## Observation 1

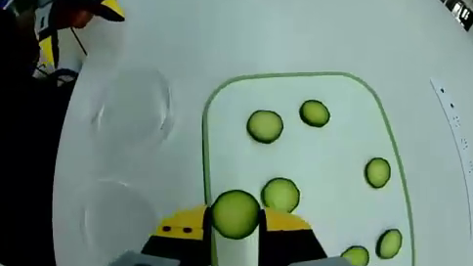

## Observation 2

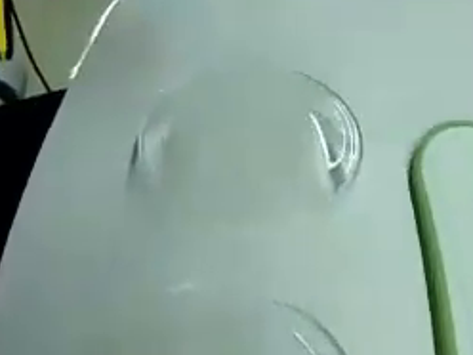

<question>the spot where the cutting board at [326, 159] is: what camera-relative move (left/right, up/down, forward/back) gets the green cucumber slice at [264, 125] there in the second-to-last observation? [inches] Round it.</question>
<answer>Right by 2 in / down by 1 in / back by 0 in.</answer>
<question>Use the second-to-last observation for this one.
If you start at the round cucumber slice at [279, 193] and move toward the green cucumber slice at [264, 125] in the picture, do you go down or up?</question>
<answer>Up.</answer>
